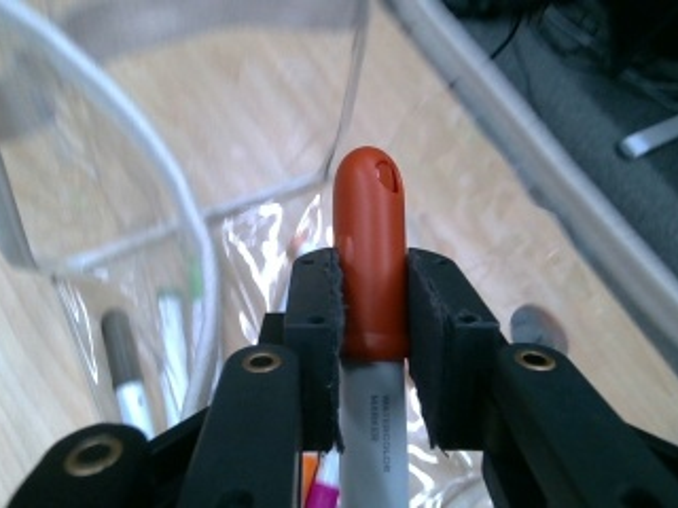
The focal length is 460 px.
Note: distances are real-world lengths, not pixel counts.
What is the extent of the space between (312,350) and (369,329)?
0.025 m

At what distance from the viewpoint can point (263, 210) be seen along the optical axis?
331mm

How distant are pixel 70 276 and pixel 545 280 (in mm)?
342

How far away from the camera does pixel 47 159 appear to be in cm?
30.7

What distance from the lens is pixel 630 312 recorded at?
1.236 ft

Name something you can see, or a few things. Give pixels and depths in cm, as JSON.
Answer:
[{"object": "red marker", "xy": [367, 255], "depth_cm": 10.3}]

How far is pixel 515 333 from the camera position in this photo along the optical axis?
342 millimetres

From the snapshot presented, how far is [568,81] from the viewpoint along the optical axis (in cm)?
154.3

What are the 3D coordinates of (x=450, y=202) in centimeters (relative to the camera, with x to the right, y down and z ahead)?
(9.1, -4.2, 37.8)

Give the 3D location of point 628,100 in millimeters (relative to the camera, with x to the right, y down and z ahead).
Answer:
(983, -522, 1573)

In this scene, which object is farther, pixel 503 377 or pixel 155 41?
pixel 155 41

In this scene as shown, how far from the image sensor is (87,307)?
0.900 feet

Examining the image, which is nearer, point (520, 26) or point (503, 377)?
point (503, 377)

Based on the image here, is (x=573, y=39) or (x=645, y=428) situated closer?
(x=645, y=428)

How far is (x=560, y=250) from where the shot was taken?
386mm

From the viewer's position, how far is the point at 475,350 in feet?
0.241

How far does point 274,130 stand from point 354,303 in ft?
0.957

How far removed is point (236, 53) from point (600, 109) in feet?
4.953
